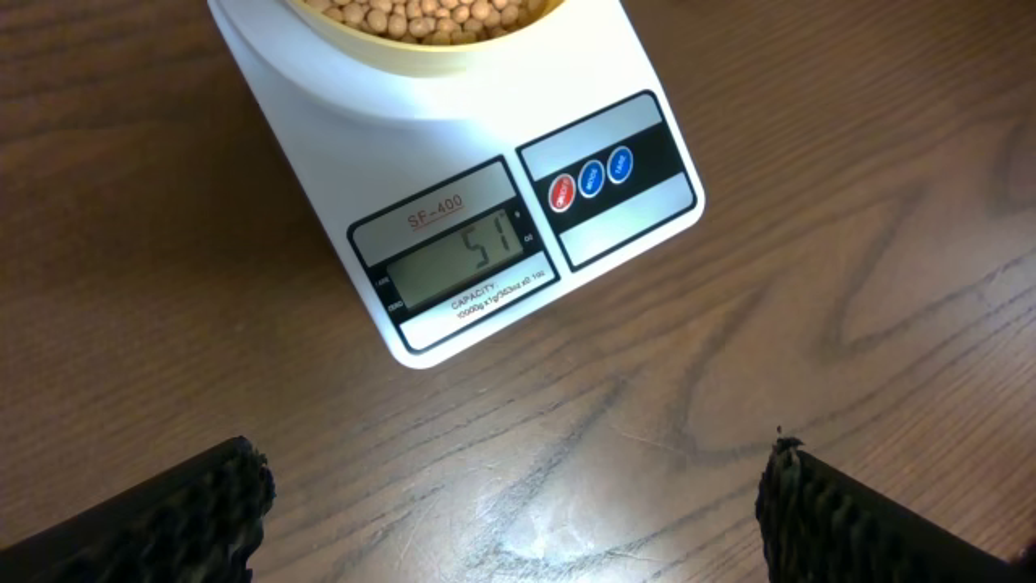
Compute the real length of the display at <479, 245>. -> 5.1 cm
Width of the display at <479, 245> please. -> 2.0 cm
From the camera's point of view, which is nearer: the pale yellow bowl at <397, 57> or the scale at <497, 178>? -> the pale yellow bowl
